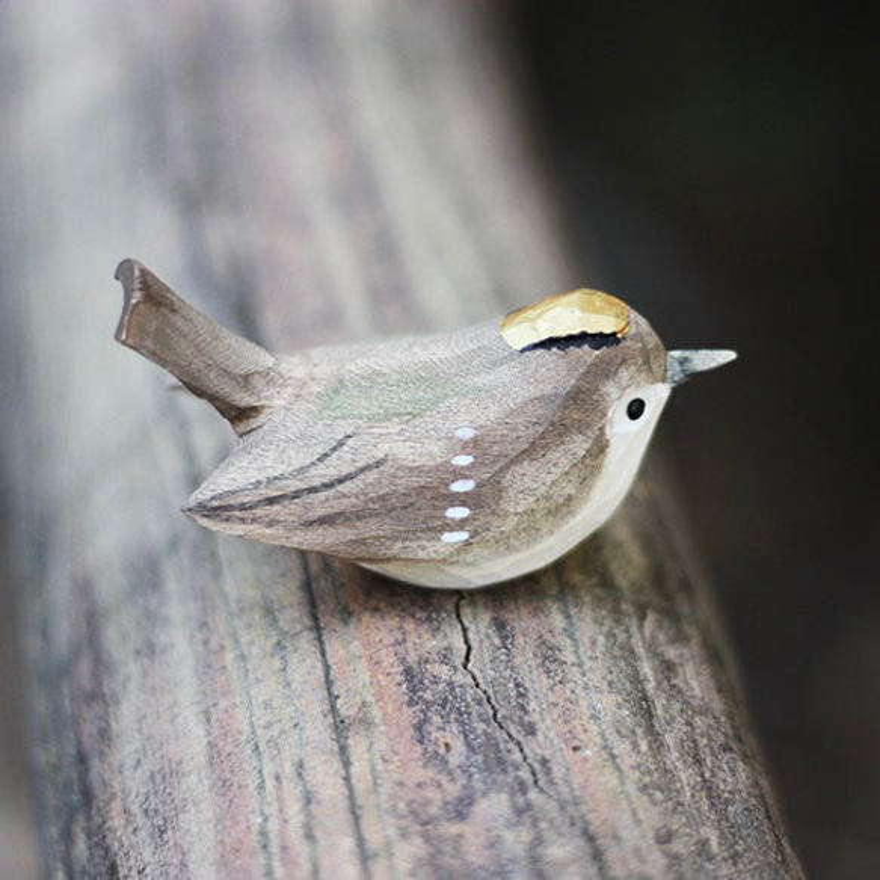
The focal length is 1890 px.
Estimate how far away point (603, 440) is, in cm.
29.9
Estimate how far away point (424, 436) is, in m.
0.295
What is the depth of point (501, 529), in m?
0.300
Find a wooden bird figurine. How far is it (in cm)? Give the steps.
Position in the image: (424, 432)
Opposite edges: (116, 337), (728, 360)
Span in the image = sqrt((728 - 116)^2 + (360 - 337)^2) = 612 px
Real span ≈ 9.6 cm
Depth = focal length * real span / span in the image = 1890 * 9.6 / 612 = 29.6 cm
